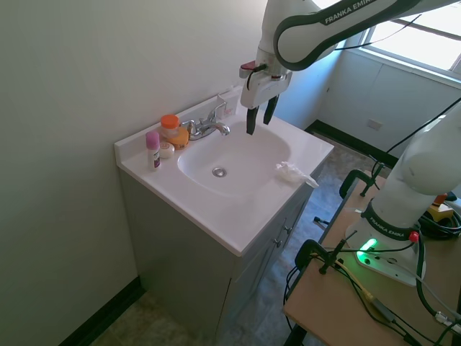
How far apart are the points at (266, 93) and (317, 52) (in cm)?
20.4
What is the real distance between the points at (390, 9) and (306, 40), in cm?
13.7
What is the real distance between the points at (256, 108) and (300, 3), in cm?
24.8
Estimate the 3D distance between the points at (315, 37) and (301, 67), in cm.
6.0
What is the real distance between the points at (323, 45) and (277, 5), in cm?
16.2
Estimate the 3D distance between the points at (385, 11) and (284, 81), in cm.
32.9
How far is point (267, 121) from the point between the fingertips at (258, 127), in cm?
4.1
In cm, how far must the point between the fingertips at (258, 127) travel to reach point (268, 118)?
4.4
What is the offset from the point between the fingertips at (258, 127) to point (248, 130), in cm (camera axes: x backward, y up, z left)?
3.4, -1.4, 3.2
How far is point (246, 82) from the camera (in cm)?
66.9
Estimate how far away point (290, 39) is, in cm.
53.1
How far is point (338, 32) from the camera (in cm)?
50.0
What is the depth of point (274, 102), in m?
0.80
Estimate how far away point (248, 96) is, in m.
0.68
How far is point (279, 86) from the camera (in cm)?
75.9
